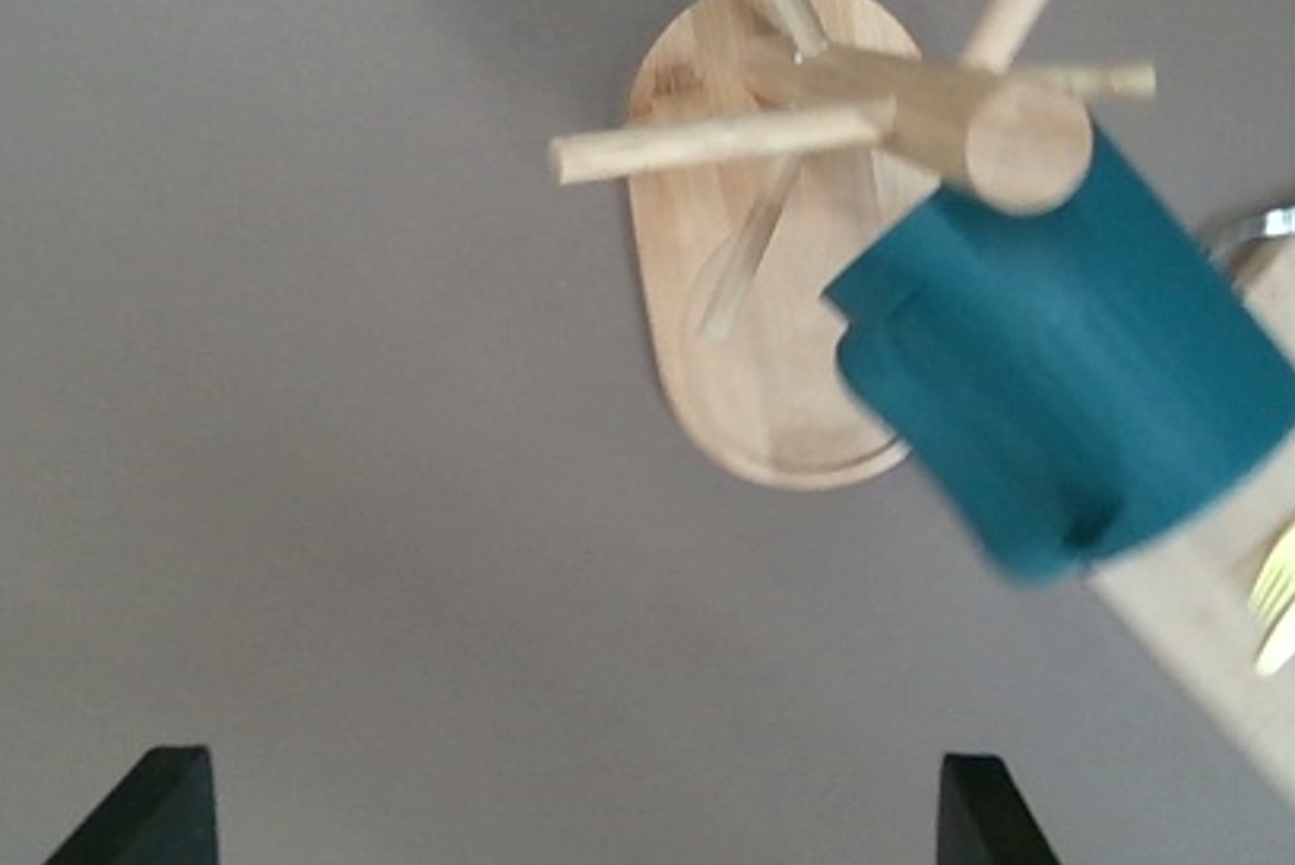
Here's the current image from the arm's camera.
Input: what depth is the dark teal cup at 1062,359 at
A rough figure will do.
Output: 0.27 m.
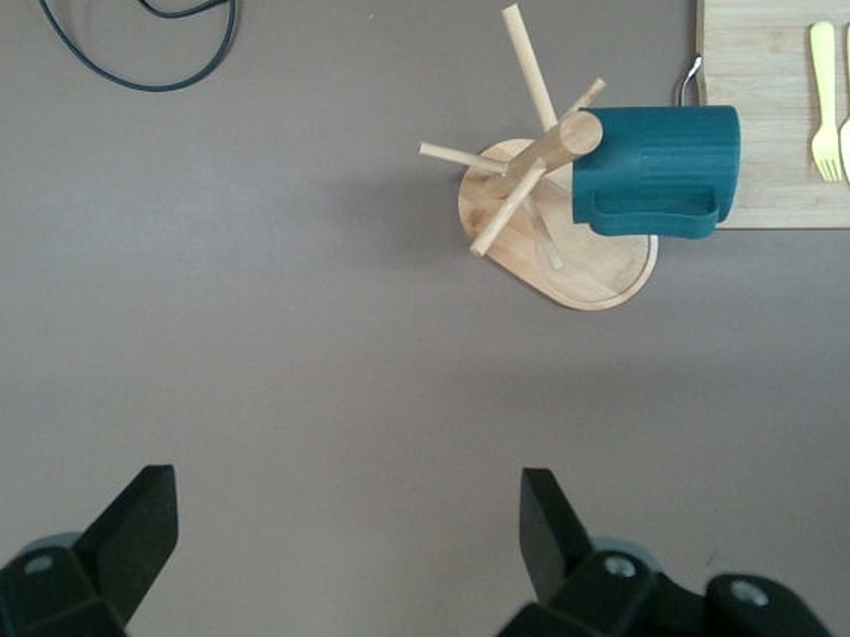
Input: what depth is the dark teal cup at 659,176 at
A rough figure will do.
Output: 0.35 m.
